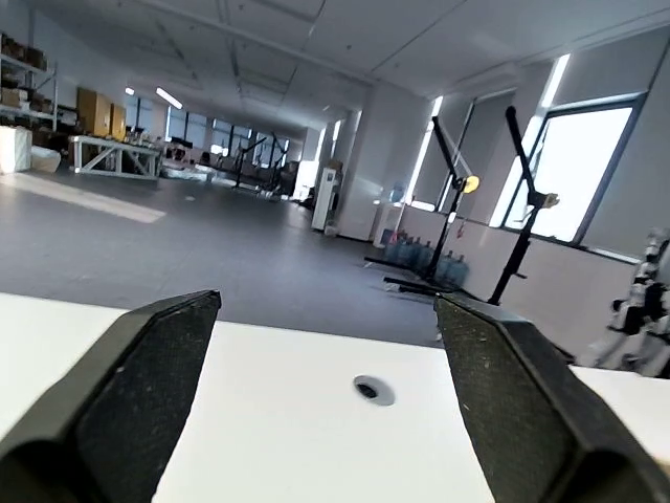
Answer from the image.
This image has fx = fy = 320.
Is it the case that the surface at x=218, y=485 is closer to the camera than the surface at x=392, y=435? Yes or no? Yes.
Is it the case that the surface at x=492, y=379 is closer to the camera than the surface at x=349, y=342? Yes or no? Yes.
Is it the case that the surface at x=247, y=429 is closer to the camera than the surface at x=198, y=316? Yes or no? No.
I need the actual distance from the surface at x=218, y=485 to the surface at x=198, y=316, not the on-screen one. Use centimeters. Around 22.1 centimetres.
The surface at x=522, y=363 — depth? Use centimeters. Around 6.0 centimetres.
